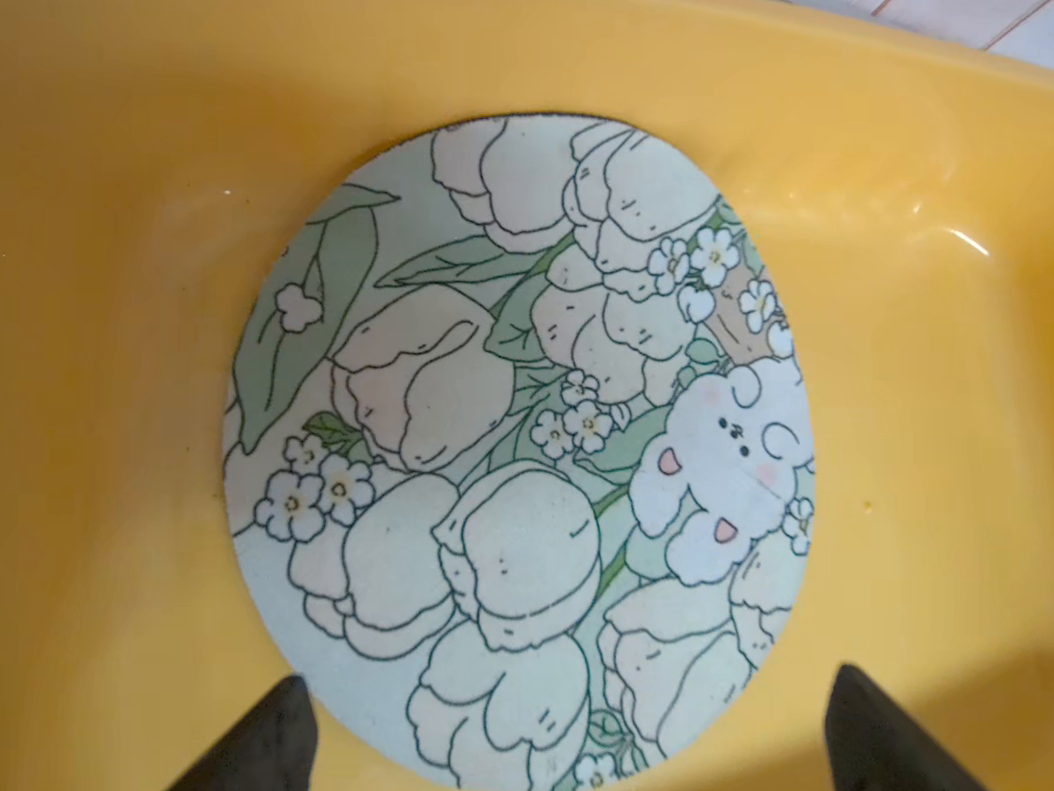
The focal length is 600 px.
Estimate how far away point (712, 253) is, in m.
0.190
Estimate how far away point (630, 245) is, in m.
0.182
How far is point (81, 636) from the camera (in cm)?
12.8
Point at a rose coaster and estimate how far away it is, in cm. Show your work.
Pixel: (518, 416)
Edges: (228, 508), (807, 405)
Size in the image = sqrt((807 - 228)**2 + (508 - 405)**2) = 588 px
True size ~ 16.7 cm
Distance from the camera = focal length * true size / size in the image = 600 * 16.7 / 588 = 17.0 cm
